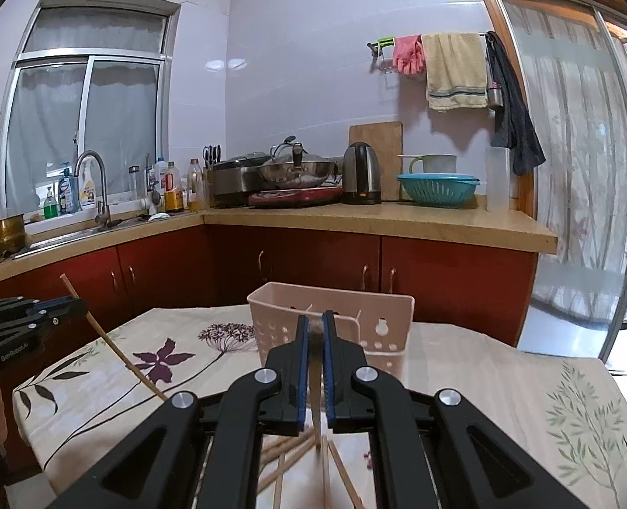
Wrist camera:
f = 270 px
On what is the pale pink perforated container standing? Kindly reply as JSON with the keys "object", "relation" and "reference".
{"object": "pale pink perforated container", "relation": "on", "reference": "table covered with a plant-patterned cloth"}

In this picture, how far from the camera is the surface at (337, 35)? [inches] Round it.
It's 41 inches away.

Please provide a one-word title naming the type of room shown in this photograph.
Kitchen

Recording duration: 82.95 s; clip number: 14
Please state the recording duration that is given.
The recording duration is given as 82.95 s.

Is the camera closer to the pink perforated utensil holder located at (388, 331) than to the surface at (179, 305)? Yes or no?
yes

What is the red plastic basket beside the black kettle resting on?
The plastic basket is turquoise blue rather than red, and it is resting on the countertop.

